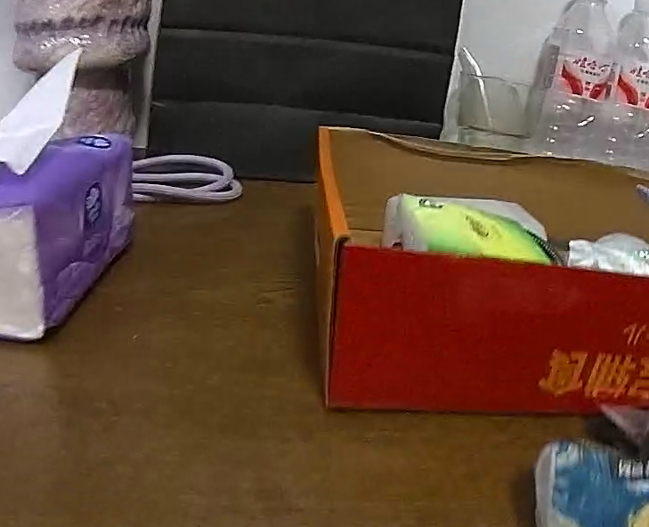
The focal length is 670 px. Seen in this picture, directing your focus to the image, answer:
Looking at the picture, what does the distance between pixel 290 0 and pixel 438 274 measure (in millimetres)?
386

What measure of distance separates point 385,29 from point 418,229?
1.056 ft

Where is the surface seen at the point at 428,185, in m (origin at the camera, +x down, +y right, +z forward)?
(-0.055, 0.071, 0.458)

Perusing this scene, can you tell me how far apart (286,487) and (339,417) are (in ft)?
0.155

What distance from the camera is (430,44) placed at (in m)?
0.547

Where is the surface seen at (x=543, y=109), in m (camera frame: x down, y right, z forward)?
(-0.161, 0.211, 0.631)

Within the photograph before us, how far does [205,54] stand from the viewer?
0.550m

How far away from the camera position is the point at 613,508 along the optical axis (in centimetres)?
18.9

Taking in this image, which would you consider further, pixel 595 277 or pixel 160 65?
pixel 160 65

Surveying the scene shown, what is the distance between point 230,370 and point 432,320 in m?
0.095

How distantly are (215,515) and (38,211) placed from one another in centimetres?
16.0

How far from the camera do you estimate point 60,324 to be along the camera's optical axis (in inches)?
12.44

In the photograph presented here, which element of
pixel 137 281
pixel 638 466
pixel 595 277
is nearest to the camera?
pixel 638 466

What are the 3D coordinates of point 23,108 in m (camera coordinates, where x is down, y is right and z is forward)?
(-0.087, -0.160, 0.321)

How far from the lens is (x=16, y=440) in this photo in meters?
0.233

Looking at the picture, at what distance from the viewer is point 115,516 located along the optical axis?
20.0 centimetres

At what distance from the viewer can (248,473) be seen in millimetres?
225

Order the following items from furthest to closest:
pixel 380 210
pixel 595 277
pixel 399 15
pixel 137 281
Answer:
pixel 399 15 → pixel 380 210 → pixel 137 281 → pixel 595 277

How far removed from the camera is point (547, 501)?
0.193m

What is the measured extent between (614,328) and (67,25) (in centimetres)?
51.2

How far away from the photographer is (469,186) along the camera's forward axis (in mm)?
460

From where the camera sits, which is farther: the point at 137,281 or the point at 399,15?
the point at 399,15

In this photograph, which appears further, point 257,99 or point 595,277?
point 257,99
